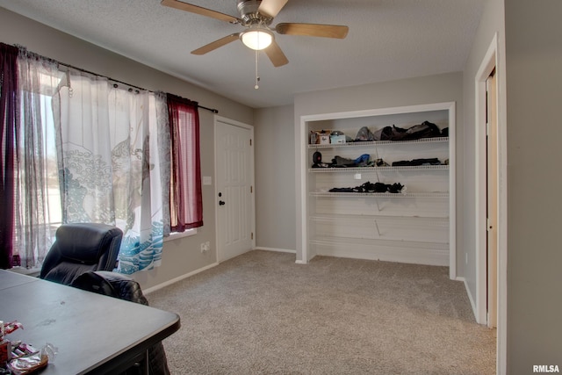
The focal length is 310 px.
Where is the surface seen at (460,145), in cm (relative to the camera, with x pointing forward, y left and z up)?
(368, -214, 50)

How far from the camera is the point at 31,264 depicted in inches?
91.2

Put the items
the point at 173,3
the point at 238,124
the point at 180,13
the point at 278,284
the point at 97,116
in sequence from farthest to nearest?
the point at 238,124, the point at 278,284, the point at 97,116, the point at 180,13, the point at 173,3

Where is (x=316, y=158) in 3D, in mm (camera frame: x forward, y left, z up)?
(4766, -548, 447)

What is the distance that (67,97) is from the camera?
261cm

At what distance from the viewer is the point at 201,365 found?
206 cm

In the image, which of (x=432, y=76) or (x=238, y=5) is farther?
(x=432, y=76)

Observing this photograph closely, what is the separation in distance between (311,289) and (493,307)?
5.54 ft

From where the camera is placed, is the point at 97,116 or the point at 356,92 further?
the point at 356,92

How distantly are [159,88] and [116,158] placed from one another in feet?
3.40

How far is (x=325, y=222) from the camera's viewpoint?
504 centimetres

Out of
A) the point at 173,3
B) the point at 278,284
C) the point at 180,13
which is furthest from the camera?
the point at 278,284

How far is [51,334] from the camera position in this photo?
101 cm

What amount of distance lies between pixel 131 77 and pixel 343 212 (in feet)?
11.2

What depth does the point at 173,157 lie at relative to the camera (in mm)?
3615

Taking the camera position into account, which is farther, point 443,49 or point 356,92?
point 356,92

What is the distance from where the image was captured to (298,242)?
460 cm

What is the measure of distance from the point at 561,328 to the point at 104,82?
3795 mm

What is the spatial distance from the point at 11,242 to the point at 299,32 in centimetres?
252

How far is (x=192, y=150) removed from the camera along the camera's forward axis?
3953 millimetres

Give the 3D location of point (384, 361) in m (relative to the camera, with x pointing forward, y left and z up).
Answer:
(2.09, -0.70, -1.17)

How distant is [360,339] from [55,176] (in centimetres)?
273

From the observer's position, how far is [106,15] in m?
2.35
